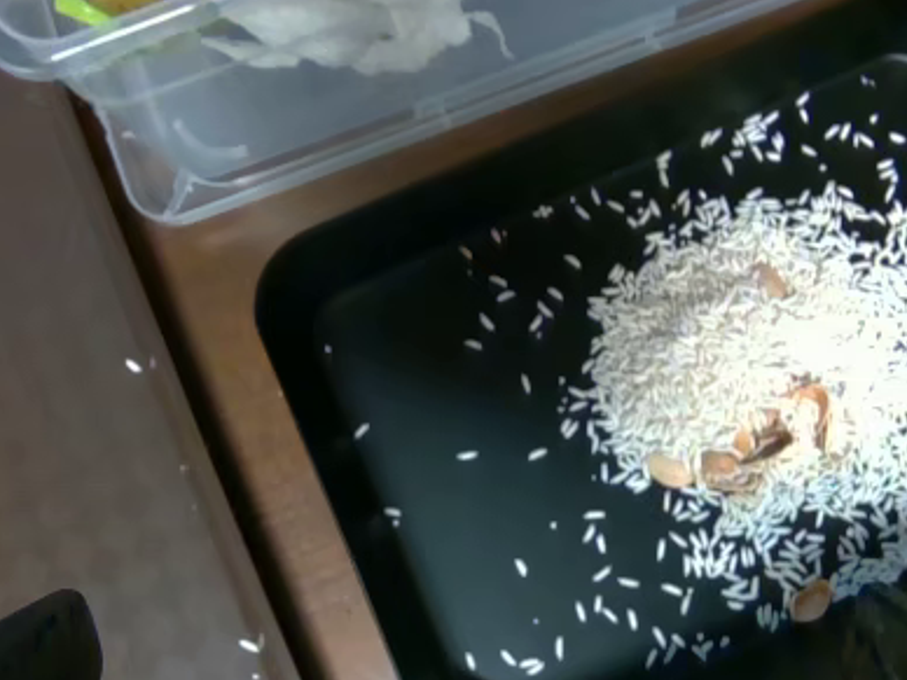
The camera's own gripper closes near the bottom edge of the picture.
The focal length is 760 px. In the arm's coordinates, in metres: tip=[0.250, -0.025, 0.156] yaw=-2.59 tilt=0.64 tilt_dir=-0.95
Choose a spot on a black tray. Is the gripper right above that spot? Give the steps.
Black tray: at (372, 295)
Spot straight below the gripper: (484, 583)
Error right in the image ≈ -0.041 m
Error up in the image ≈ 0.100 m
Image right, in the arm's axes = (cos(yaw), sin(yaw)) = (cos(-2.59), sin(-2.59)) = (-0.852, -0.524)
Image up, in the arm's axes = (-sin(yaw), cos(yaw)) = (0.524, -0.852)
Move = error right × image right + error up × image up = -0.041 × (-0.852, -0.524) + 0.100 × (0.524, -0.852) = (0.087, -0.064) m
Goal = tip + move = (0.250, -0.025) + (0.087, -0.064) = (0.337, -0.089) m
Distance to move = √(0.087² + (-0.064)²) = 0.108 m
Lined up (within 0.02 m)? 0.108 ≥ 0.02, so no
